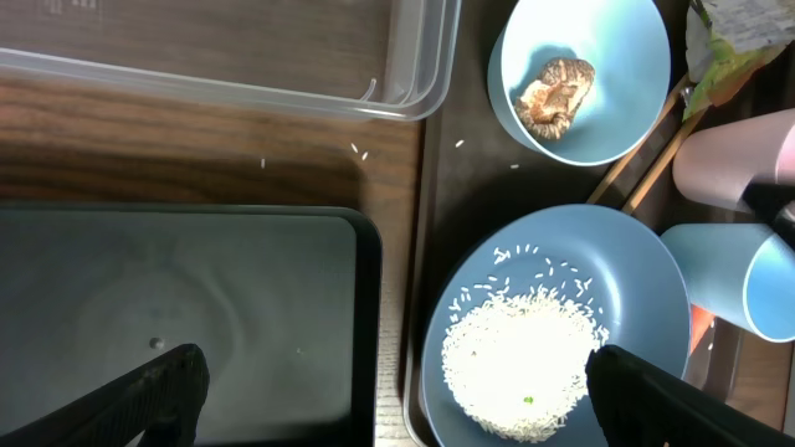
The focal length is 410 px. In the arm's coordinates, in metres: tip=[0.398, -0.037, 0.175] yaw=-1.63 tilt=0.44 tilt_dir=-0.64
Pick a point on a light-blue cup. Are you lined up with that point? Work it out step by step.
Light-blue cup: at (735, 260)
Spot straight below the gripper: (331, 249)
Gap right in the image ≈ 0.249 m
Gap up in the image ≈ -0.002 m
Image right, in the arm's axes = (cos(yaw), sin(yaw)) = (cos(-1.63), sin(-1.63)) = (-0.059, -0.998)
Image up, in the arm's axes = (-sin(yaw), cos(yaw)) = (0.998, -0.059)
Move = gap right × image right + gap up × image up = 0.249 × (-0.059, -0.998) + (-0.002) × (0.998, -0.059) = (-0.017, -0.248) m
Goal = tip + move = (0.398, -0.037) + (-0.017, -0.248) = (0.381, -0.285) m
Distance to move = √((-0.017)² + (-0.248)²) = 0.249 m
Lined up (within 0.02 m)? 0.249 ≥ 0.02, so no
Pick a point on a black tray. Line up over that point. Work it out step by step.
Black tray: at (244, 279)
Spot straight below the gripper: (331, 249)
Gap right in the image ≈ -0.056 m
Gap up in the image ≈ -0.018 m
Image right, in the arm's axes = (cos(yaw), sin(yaw)) = (cos(-1.63), sin(-1.63)) = (-0.059, -0.998)
Image up, in the arm's axes = (-sin(yaw), cos(yaw)) = (0.998, -0.059)
Move = gap right × image right + gap up × image up = -0.056 × (-0.059, -0.998) + (-0.018) × (0.998, -0.059) = (-0.015, 0.057) m
Goal = tip + move = (0.398, -0.037) + (-0.015, 0.057) = (0.383, 0.020) m
Distance to move = √((-0.015)² + 0.057²) = 0.059 m
Lined up to begin with (within 0.02 m)? 0.059 ≥ 0.02, so no
